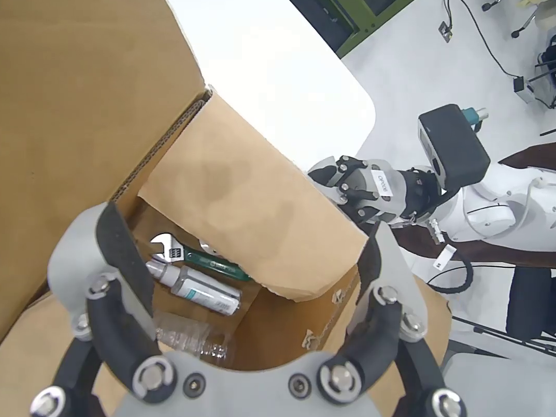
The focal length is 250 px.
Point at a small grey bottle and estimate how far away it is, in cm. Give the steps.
Pixel: (197, 290)
Endpoints: (187, 299), (198, 271)
Apparent size = √((198 − 187)² + (299 − 271)²) = 30 px
Actual size ≈ 4.0 cm
Depth = focal length × actual size ÷ apparent size = 250 × 4.0 ÷ 30 = 33.3 cm
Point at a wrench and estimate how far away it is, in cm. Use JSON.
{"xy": [170, 247], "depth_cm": 32.5}
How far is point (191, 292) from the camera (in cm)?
32.6
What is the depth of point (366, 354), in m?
0.062
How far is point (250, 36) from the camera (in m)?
0.397
